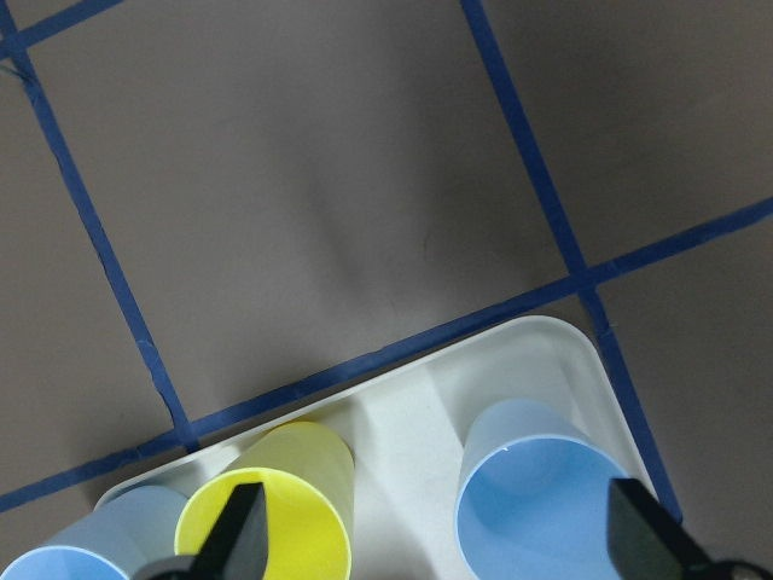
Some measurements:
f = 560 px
Laterally, the cup at (529,514) lies away from the gripper tips by 5 centimetres to the right.
Projected onto the approach axis, the distance from the fingertips to the cup at (529,514) comes to 8 centimetres.
Going by the hand-eye camera, the hand must shift toward the cup at (529,514) down.
